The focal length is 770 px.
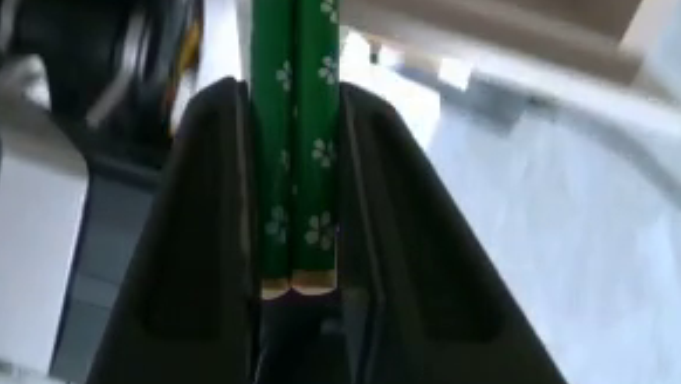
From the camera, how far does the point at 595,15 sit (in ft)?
1.804

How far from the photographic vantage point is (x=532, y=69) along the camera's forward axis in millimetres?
451

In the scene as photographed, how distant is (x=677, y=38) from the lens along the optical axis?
0.961m

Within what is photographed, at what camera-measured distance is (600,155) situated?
104.0cm

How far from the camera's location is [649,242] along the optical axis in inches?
43.37

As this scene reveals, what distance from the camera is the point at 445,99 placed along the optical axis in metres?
1.004

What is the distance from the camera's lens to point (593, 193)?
1071mm

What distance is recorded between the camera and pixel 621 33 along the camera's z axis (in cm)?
49.6
